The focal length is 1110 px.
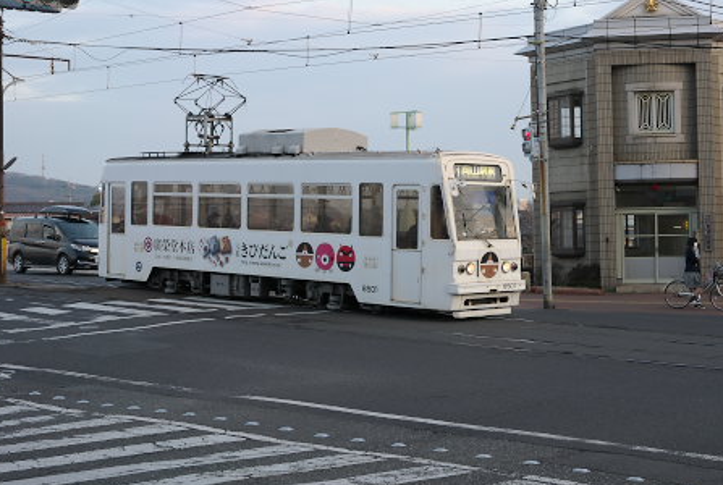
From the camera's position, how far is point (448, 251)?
74.4 feet

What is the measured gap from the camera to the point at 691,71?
34.9 m

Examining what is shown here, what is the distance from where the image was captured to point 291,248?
2593 cm

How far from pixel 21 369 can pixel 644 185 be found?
2292cm

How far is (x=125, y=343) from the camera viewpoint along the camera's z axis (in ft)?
66.7

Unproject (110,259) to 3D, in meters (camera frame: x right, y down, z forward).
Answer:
(-6.97, 0.46, 31.59)

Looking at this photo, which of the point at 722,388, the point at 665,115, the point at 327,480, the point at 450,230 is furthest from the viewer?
the point at 665,115

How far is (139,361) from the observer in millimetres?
18079

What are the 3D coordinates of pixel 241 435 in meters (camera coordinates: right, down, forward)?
(-1.21, 1.97, 11.51)

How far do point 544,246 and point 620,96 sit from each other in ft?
31.5

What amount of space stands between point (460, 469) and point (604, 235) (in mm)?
26203

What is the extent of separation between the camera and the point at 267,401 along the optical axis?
13.8m

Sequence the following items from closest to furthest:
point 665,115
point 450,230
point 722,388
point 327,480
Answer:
point 327,480, point 722,388, point 450,230, point 665,115

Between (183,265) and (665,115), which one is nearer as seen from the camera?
(183,265)

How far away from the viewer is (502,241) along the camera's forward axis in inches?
925

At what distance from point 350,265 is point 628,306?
8298mm

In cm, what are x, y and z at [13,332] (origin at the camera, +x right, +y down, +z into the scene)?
(-695, 179, 2293)

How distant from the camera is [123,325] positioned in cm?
2307

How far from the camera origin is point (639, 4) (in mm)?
36156

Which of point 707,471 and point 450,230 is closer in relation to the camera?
point 707,471

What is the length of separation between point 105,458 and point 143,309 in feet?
51.5

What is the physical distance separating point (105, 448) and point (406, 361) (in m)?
7.06

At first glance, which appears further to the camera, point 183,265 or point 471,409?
point 183,265
